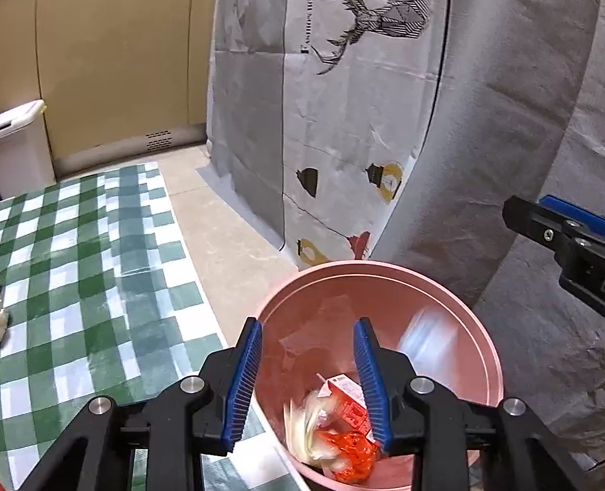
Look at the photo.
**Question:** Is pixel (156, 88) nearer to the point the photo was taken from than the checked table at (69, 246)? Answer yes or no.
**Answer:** no

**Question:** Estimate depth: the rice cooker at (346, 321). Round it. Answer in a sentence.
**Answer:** I don't see a rice cooker.

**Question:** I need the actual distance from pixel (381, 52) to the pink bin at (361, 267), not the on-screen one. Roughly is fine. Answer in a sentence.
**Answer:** They're about 286 mm apart.

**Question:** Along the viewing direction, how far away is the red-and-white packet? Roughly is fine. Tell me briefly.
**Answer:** Roughly 397 mm.

